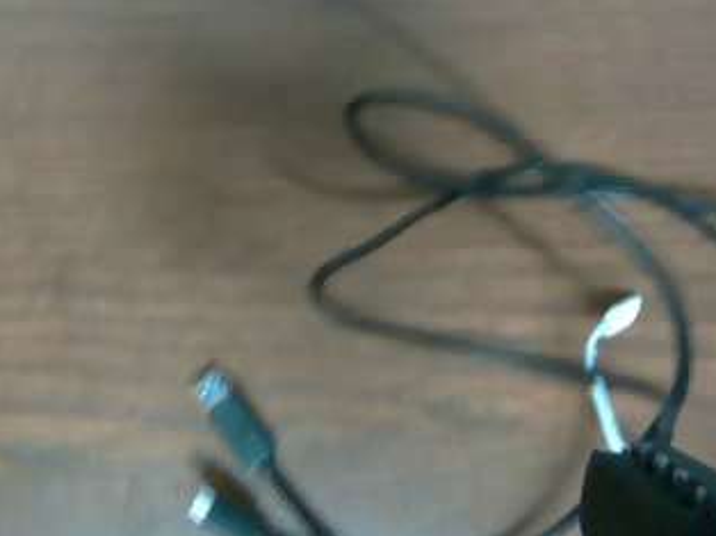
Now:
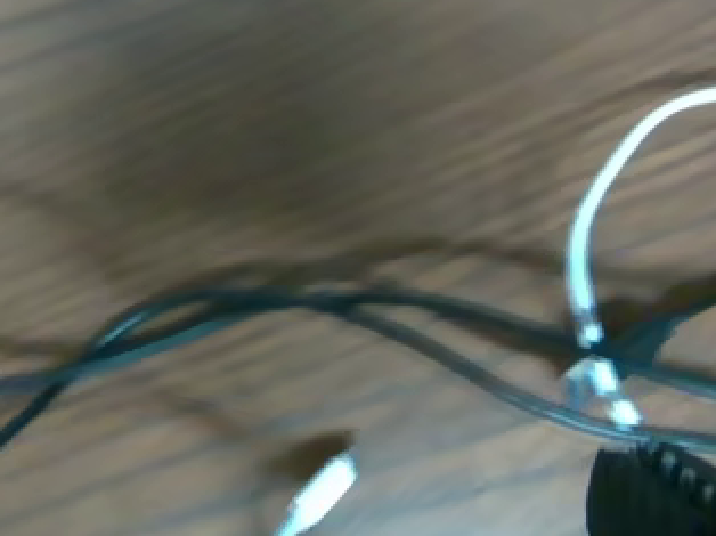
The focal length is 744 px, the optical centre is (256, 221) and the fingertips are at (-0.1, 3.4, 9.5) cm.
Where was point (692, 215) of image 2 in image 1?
out of view
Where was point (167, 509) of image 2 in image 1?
[502, 300]
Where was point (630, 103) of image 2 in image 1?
out of view
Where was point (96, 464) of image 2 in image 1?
[458, 258]
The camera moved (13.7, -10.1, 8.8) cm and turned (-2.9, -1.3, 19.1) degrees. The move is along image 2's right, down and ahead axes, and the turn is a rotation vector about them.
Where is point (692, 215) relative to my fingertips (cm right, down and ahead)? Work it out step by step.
Match in image 1: out of view, so can't triangulate
Depth by eye ≈ 21.6 cm
Right of the camera = (x - centre x) * depth / focal length = (692 - 256) * 21.6 / 744 = 12.7 cm
Down from the camera = (y - centre y) * depth / focal length = (215 - 221) * 21.6 / 744 = -0.2 cm
Offset = (right, down, depth) - fingertips = (12.7, -0.2, 21.6) - (-0.1, 3.4, 9.5) = (12.8, -3.6, 12.1) cm
Between the fingers? no
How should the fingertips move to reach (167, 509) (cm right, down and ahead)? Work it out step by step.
Match in image 1: (502, 300)
Lens distortion: small
Without the rotation = (502, 300) rotated by (2.9, 1.3, -19.1) degrees = (526, 175)
Shift in x = 526 - 167 = 359 px
Pixels from centre = 526 - 256 = 270 px
Depth = (focal length * move right - pixels from centre * move ahead) / shift = (744 * 13.7 - 270 * 8.8) / 359 = (10192.8 - 2376) / 359 = 7816.8 / 359 = 21.8 cm
Right of the camera = (x - centre x) * depth / focal length = (167 - 256) * 21.8 / 744 = -2.6 cm
Down from the camera = (y - centre y) * depth / focal length = (509 - 221) * 21.8 / 744 = 8.4 cm
Offset = (right, down, depth) - fingertips = (-2.6, 8.4, 21.8) - (-0.1, 3.4, 9.5) = (-2.5, 5.0, 12.3) cm
Between the fingers? no
